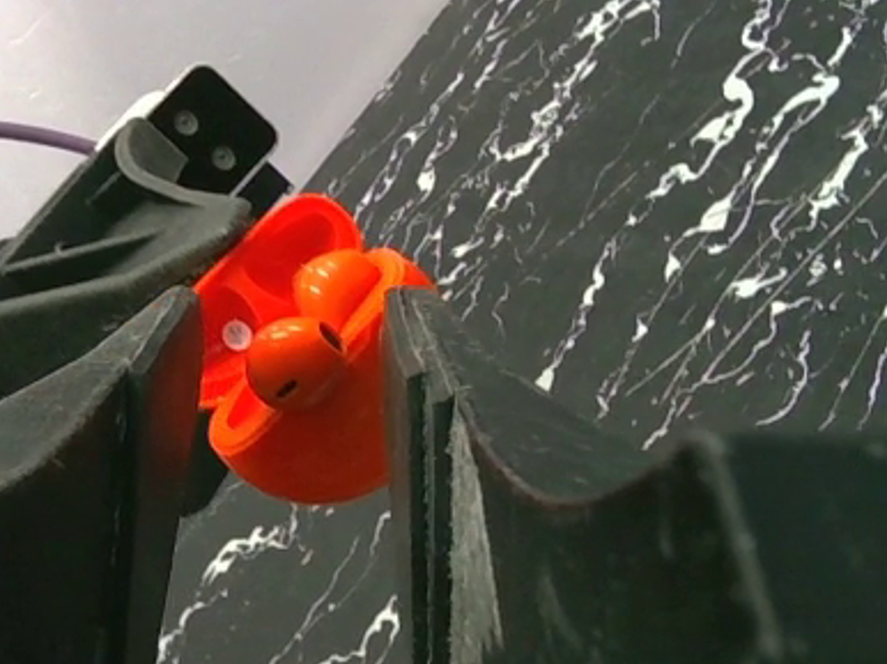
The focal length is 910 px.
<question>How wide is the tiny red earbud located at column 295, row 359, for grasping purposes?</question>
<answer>1.6 cm</answer>
